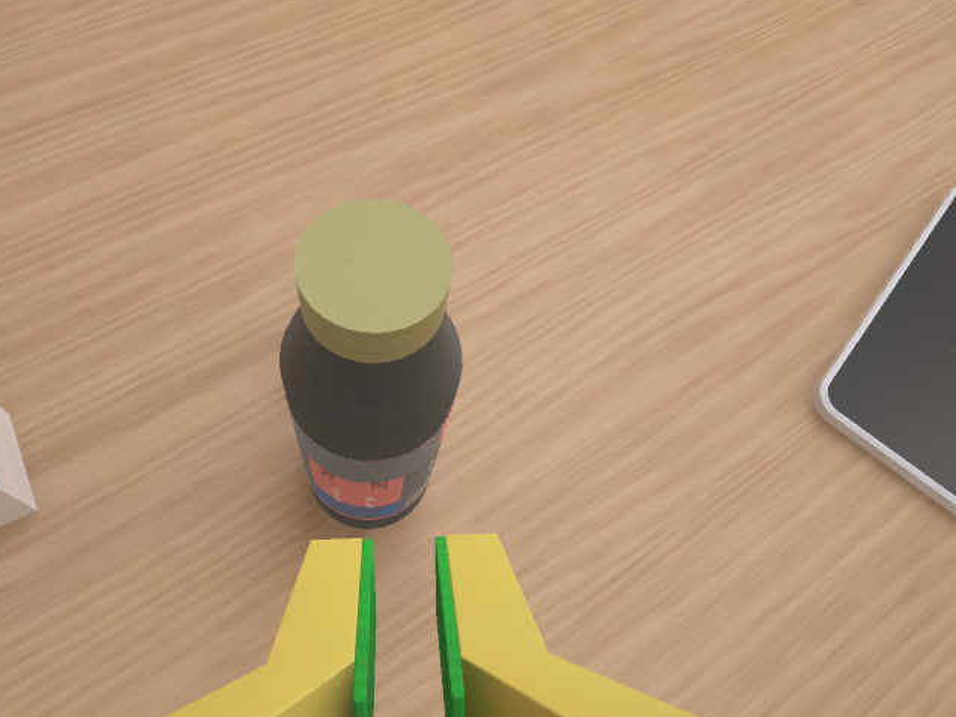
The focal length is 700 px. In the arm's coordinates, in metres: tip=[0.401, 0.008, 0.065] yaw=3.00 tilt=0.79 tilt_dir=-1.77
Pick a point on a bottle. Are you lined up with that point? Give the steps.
Bottle: at (370, 358)
Going straight down, the gripper lands at: (378, 648)
Offset right in the picture ≈ -0.003 m
Offset up in the picture ≈ 0.045 m
Picture right, in the arm's axes = (cos(yaw), sin(yaw)) = (cos(3.00), sin(3.00)) = (-0.990, 0.141)
Picture up, in the arm's axes = (-sin(yaw), cos(yaw)) = (-0.141, -0.990)
Move = offset right × picture right + offset up × picture up = -0.003 × (-0.990, 0.141) + 0.045 × (-0.141, -0.990) = (-0.003, -0.045) m
Target = tip + move = (0.401, 0.008) + (-0.003, -0.045) = (0.398, -0.037) m
Length of the move = √((-0.003)² + (-0.045)²) = 0.045 m
Lined up (within 0.02 m)? 0.045 ≥ 0.02, so no
